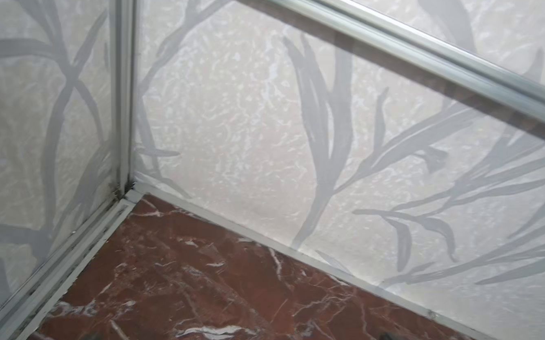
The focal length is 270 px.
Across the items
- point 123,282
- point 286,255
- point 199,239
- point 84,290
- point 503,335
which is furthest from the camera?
point 503,335

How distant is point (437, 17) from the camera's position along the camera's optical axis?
0.37m

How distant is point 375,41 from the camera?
13.96 inches

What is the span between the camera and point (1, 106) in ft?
0.87

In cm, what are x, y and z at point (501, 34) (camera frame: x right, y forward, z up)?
(26.4, 37.2, 14.6)

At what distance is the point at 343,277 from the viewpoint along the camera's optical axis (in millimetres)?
589

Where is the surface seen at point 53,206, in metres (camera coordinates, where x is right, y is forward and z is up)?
(-0.344, 0.388, -0.053)

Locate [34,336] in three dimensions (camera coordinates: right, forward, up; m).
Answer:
(-0.298, 0.295, -0.194)

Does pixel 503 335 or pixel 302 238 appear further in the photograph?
pixel 503 335

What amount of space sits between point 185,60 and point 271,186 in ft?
0.83

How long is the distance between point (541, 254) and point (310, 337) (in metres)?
0.41

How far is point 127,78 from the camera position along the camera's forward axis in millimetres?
433

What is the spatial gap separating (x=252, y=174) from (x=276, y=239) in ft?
0.52

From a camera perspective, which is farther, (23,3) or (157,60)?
(157,60)

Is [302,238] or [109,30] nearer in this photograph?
[109,30]

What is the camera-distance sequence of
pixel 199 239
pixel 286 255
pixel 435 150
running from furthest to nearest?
pixel 286 255, pixel 199 239, pixel 435 150

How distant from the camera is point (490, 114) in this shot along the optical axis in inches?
16.45

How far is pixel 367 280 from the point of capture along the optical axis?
609 millimetres

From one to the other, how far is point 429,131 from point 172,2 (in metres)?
0.41

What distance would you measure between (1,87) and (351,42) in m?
0.41

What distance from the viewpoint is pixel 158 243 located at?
45.8cm

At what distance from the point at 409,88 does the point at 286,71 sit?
0.559 feet

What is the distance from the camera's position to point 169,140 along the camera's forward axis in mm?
507
